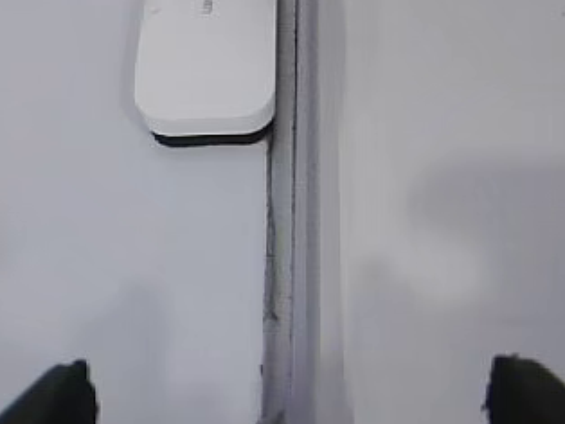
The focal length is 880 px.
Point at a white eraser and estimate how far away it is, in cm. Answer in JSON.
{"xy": [206, 61], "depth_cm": 38.5}
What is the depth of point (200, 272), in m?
0.358
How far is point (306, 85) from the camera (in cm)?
41.7
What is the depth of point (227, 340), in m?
0.338
